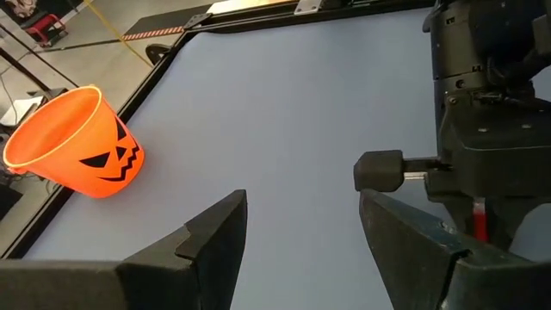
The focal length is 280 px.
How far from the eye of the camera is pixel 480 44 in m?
0.175

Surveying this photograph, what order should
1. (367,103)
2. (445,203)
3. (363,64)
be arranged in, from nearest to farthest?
(445,203), (367,103), (363,64)

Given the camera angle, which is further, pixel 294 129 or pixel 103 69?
pixel 103 69

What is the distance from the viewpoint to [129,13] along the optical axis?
158.51 inches

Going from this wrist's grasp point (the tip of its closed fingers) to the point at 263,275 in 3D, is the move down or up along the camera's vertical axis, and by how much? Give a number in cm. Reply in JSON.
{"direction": "down", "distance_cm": 10.3}

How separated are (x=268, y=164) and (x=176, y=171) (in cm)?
15.0

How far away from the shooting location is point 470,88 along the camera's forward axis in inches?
7.51

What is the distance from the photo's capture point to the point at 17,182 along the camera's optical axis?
7.111 feet

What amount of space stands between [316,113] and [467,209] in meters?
0.242

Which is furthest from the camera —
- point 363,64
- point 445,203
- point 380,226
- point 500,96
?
point 363,64

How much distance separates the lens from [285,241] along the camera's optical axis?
0.997 ft

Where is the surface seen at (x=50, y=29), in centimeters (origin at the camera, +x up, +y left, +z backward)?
(195.2, 346.3, -420.2)

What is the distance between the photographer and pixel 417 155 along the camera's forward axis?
0.321 meters

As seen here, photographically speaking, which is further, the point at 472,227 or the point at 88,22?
the point at 88,22

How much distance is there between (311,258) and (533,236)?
196 millimetres

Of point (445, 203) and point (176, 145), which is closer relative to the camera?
point (445, 203)

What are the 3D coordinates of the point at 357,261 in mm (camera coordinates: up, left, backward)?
(-100, -78, -269)

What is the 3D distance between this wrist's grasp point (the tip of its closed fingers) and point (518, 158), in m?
0.125

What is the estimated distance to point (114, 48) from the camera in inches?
133.99

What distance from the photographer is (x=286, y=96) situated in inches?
17.93

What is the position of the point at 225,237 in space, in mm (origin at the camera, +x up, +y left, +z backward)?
(-22, 15, -78)

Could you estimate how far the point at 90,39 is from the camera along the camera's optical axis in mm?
3853

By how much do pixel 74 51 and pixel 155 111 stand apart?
4330mm

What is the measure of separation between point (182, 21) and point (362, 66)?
11.150ft

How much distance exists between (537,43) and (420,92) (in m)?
0.239

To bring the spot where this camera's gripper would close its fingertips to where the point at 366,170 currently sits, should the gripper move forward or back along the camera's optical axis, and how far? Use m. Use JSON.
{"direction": "forward", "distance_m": 0.121}

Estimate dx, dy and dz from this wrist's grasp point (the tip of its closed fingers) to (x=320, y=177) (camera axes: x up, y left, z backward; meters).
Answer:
(-0.005, -0.042, -0.231)
